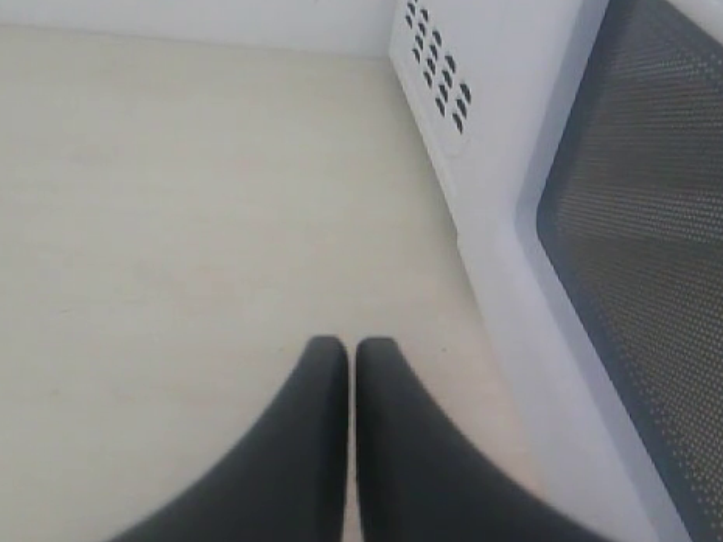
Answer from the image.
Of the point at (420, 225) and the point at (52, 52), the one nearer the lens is the point at (420, 225).
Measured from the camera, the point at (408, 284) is 43.9 cm away.
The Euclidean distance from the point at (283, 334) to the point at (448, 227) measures 15.0 cm.
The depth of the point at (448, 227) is 49.1 cm.
